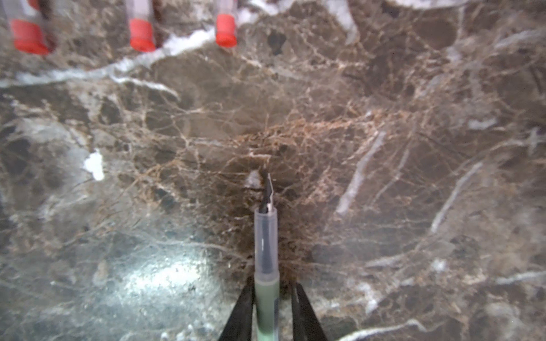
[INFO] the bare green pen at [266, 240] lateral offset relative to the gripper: 0.001 m left
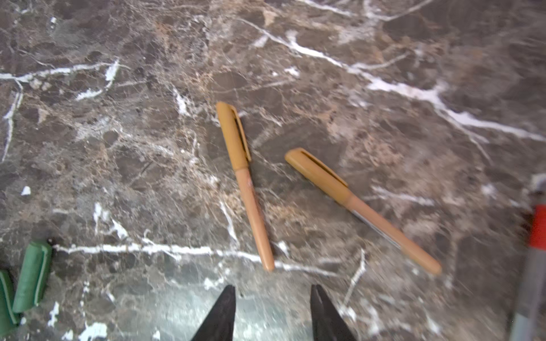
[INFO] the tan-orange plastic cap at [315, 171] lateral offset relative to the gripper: 0.037 m right
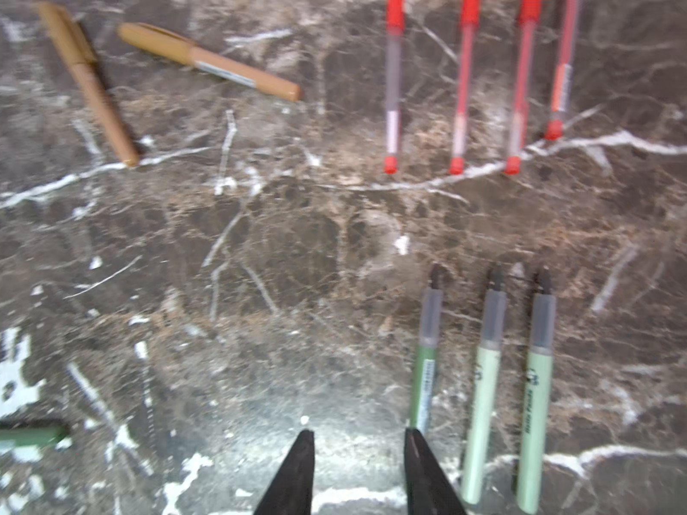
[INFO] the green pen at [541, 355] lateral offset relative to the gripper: 0.101 m right
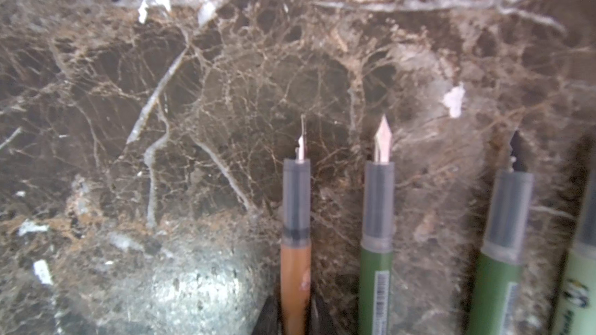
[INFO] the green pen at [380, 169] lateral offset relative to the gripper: 0.033 m right
